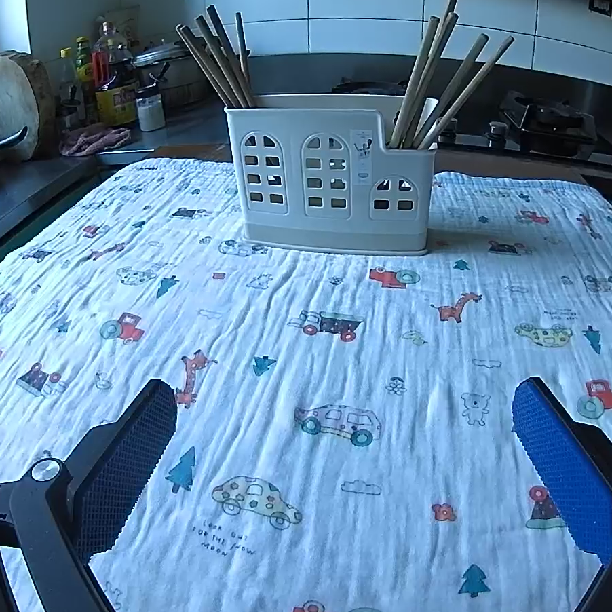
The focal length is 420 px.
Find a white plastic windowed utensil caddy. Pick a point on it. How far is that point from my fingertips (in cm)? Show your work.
Where the fingertips would meet: pixel (344, 381), depth ~ 12.9 cm
White plastic windowed utensil caddy: pixel (321, 182), depth ~ 37.6 cm
Ahead = object depth - fingertip depth = 37.6 - 12.9 = 24.7 cm
Right of the fingertips ~ -1.8 cm
Down from the fingertips ~ -11.3 cm
Straight-line distance = sqrt(ahead**2 + right**2 + down**2) = sqrt(24.7**2 + (-1.8)**2 + (-11.3)**2) = 27.2 cm
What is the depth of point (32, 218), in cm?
64.2
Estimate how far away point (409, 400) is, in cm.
26.0
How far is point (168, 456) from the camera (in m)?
0.22
